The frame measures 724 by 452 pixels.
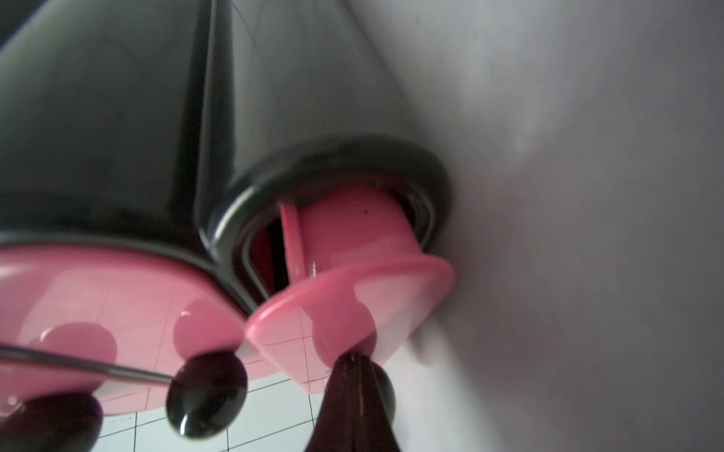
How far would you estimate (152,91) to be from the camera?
0.201 ft

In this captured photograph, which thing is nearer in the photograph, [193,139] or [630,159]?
[630,159]

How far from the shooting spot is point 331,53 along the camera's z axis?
0.065m

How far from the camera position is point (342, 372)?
8.3 centimetres

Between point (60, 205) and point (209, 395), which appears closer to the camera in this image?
point (60, 205)

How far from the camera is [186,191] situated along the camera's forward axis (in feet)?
0.177

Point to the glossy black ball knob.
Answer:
(385,388)

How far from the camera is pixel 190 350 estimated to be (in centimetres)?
9.9

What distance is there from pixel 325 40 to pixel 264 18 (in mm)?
21

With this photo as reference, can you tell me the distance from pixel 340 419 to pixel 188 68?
96mm

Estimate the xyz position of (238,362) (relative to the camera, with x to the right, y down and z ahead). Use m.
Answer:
(-0.051, 0.055, 0.111)

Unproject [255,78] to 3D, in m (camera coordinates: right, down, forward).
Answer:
(-0.024, -0.033, 0.060)

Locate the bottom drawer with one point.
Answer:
(352,282)

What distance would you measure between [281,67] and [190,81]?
2.6 cm

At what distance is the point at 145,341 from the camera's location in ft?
0.264

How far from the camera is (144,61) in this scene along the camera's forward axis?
6.6cm

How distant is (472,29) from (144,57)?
8.0 cm

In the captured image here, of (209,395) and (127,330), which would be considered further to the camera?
(209,395)

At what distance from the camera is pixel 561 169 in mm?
41
